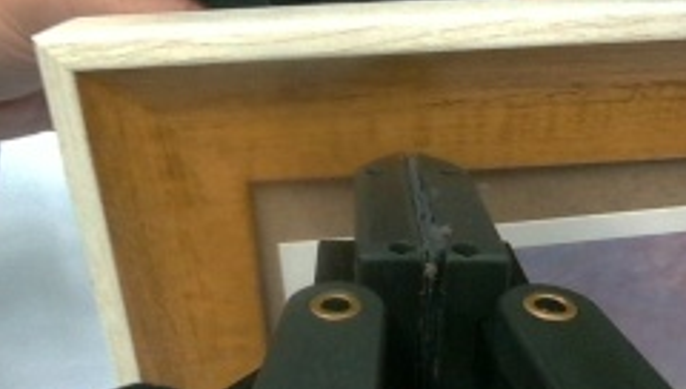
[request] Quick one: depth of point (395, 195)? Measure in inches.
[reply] Maybe 3.4 inches.
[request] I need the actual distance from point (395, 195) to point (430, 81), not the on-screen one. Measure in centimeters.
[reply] 1.9 centimeters or so.
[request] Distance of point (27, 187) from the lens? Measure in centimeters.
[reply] Approximately 34.0 centimeters.
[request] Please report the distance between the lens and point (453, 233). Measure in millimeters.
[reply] Close to 78 millimeters.
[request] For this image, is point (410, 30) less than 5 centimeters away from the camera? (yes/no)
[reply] no
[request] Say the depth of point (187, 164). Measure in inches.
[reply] Around 4.2 inches.
